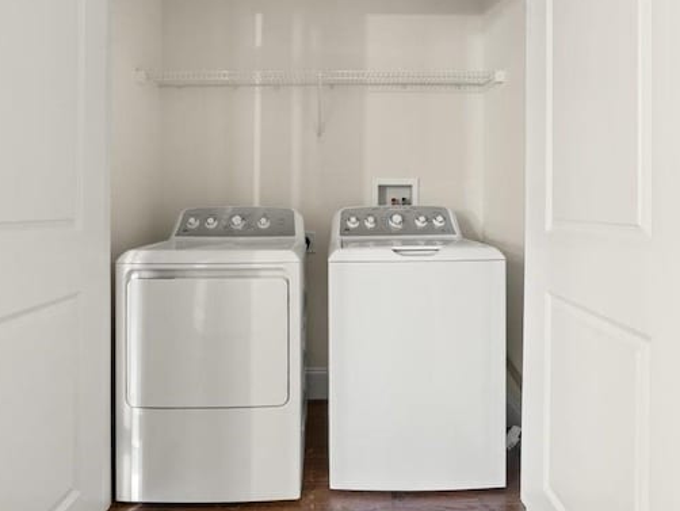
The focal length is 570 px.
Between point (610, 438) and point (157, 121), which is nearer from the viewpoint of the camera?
point (610, 438)

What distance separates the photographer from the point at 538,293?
5.19 feet

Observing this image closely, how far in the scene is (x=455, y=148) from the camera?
2697mm

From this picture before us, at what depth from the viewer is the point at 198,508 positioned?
6.11ft

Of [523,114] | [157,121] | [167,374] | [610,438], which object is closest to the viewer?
[610,438]

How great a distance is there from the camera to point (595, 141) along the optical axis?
47.1 inches

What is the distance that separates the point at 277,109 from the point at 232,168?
1.16 ft

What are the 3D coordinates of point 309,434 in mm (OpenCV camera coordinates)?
(-128, 749, 2430)

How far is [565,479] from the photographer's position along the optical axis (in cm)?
140

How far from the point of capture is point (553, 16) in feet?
4.71

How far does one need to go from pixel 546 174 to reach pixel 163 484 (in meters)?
1.49

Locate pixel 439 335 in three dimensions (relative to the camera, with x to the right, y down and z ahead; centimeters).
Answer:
(32, 26, 187)

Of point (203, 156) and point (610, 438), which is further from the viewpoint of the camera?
point (203, 156)

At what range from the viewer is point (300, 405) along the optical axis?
1.90 m

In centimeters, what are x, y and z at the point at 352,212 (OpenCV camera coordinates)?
(5, -18, 240)

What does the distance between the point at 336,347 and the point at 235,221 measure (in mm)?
767

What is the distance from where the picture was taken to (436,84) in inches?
105

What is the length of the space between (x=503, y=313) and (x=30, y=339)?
136 centimetres

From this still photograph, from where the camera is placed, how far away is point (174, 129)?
8.74 ft

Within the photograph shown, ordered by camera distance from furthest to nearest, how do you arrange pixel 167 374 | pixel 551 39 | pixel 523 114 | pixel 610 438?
1. pixel 523 114
2. pixel 167 374
3. pixel 551 39
4. pixel 610 438

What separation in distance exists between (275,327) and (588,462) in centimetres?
95

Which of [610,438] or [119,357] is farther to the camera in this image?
[119,357]

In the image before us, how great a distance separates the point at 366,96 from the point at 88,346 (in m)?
1.70
